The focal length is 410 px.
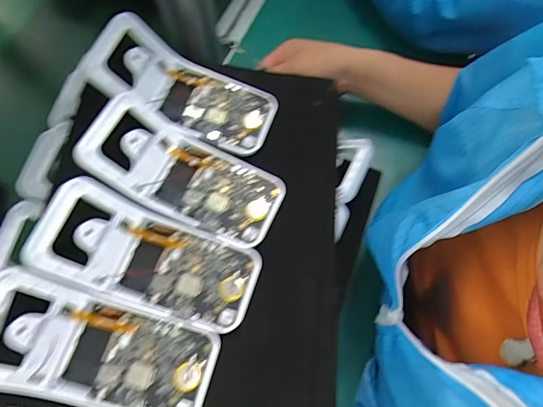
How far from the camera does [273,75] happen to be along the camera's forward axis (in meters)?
0.455

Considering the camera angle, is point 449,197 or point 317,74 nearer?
point 449,197

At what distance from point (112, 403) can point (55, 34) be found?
61.3cm

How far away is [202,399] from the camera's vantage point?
12.57 inches

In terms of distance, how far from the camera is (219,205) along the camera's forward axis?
1.236 feet

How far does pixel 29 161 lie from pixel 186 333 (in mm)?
246

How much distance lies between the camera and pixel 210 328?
0.339 metres

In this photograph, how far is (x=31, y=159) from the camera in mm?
424

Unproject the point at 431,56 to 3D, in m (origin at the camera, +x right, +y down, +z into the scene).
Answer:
(0.220, -0.202, 0.547)

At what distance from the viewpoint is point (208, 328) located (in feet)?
1.112

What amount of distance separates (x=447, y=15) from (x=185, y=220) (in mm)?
403

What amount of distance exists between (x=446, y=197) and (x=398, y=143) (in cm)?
25.4

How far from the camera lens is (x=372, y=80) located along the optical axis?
46.8 cm

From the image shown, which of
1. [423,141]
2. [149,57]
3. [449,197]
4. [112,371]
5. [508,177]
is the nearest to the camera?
[508,177]

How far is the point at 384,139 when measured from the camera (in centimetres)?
51.1

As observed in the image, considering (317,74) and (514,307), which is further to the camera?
(317,74)

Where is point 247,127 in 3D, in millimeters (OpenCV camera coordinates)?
(-25, -78, 418)

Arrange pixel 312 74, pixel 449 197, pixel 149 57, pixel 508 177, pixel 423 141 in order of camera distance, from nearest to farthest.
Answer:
pixel 508 177 → pixel 449 197 → pixel 149 57 → pixel 312 74 → pixel 423 141

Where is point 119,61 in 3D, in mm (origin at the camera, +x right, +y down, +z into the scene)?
(-137, -129, 379)

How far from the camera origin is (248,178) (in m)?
0.389

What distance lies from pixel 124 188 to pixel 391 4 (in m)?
0.399

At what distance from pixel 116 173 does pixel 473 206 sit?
0.284 meters
